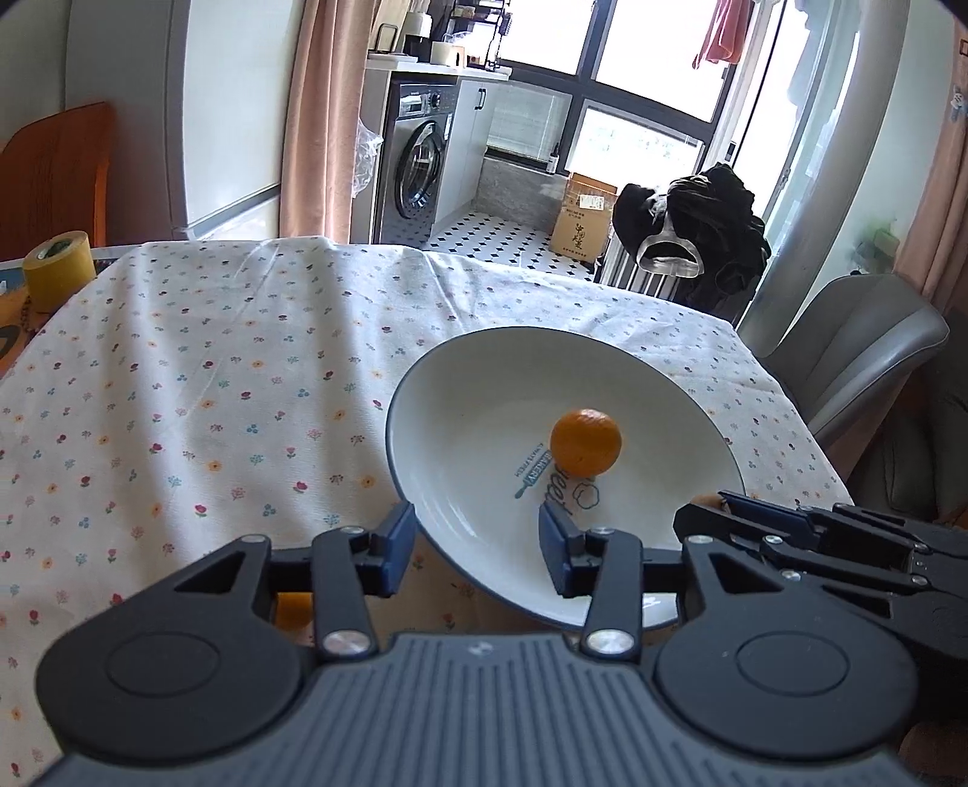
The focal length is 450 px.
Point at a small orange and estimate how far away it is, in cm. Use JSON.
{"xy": [586, 438], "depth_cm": 24.2}
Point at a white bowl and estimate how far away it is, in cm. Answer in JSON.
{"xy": [472, 416], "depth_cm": 26.6}
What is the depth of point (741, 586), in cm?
7.5
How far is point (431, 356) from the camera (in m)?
0.259
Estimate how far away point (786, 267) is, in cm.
101.4
